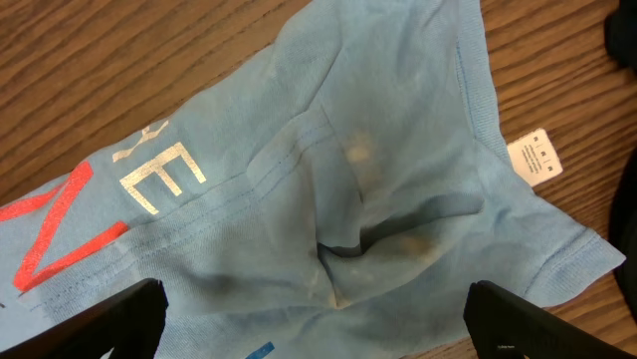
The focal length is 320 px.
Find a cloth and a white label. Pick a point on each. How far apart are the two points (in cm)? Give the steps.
Cloth: at (319, 200), depth ~ 15.6 cm
White label: at (531, 151), depth ~ 16.9 cm
Difference across the image ~ 11.5 cm
Depth difference = 16.9 - 15.6 = 1.3 cm
Distance = sqrt(difference across the image**2 + depth difference**2) = sqrt(11.5**2 + 1.3**2) = 11.6 cm
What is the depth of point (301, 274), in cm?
15.6
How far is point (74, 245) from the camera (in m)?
0.14
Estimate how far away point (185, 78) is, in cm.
17.1
